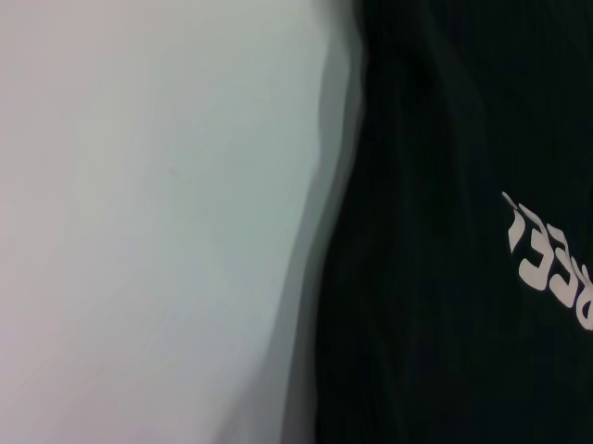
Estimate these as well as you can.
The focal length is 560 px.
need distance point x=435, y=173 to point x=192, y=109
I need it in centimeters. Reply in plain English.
It comes to 11.2 centimetres.
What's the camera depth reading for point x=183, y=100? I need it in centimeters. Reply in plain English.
Looks like 18.6 centimetres.
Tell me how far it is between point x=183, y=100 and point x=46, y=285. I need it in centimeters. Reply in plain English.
I get 7.6 centimetres.
